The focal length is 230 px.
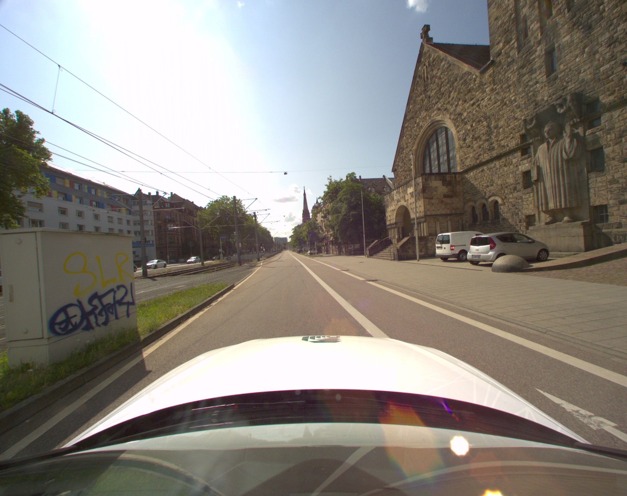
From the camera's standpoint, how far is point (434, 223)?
64.5 feet

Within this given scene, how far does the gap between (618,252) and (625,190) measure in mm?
3607

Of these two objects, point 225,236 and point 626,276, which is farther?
point 225,236

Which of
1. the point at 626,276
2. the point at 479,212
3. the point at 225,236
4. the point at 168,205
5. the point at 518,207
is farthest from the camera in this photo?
the point at 225,236

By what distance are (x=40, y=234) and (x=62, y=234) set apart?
21 cm

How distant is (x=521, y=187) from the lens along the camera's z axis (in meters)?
14.8

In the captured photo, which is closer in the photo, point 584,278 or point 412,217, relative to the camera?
point 584,278

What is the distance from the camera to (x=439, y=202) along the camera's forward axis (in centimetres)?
1933

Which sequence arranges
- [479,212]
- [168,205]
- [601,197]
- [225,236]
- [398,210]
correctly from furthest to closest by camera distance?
[225,236] → [168,205] → [398,210] → [479,212] → [601,197]

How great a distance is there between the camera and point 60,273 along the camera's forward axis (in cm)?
323

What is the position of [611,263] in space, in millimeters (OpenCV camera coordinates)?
(10576, 600, 8450)

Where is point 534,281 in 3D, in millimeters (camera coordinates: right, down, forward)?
(6911, 1080, 7490)

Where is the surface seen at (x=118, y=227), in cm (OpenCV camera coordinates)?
(-4978, -469, 5860)

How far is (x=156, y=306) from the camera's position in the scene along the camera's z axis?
21.3 ft

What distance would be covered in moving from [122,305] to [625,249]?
1622 centimetres

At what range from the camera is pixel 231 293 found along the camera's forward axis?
28.6 feet

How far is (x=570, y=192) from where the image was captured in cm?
1206

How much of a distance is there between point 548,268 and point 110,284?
13.1 meters

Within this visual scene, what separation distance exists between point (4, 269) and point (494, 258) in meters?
14.6

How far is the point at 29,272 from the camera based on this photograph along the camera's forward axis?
3.06 m

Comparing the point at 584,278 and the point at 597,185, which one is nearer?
the point at 584,278

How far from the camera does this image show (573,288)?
246 inches

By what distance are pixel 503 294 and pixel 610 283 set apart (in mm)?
2961
